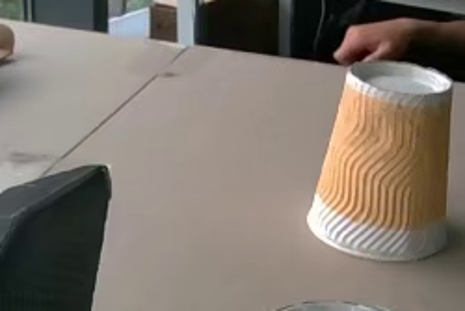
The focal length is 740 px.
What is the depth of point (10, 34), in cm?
60.7
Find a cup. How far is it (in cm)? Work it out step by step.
Pixel: (380, 202)
Edge pixels: (376, 259), (384, 62)
Size in the image = sqrt((384 - 376)**2 + (259 - 62)**2) = 197 px
True size ~ 10.1 cm
Depth = focal length * true size / size in the image = 740 * 10.1 / 197 = 37.9 cm
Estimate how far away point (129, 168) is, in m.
0.434
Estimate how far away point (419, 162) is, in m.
0.353
